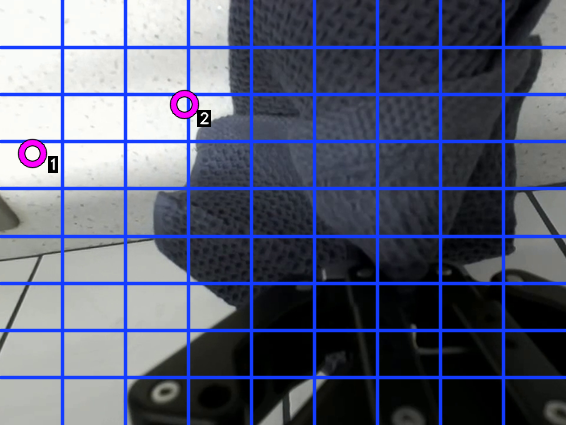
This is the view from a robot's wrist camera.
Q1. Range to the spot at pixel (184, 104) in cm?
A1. 27.4

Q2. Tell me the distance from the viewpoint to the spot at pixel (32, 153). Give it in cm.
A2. 29.8

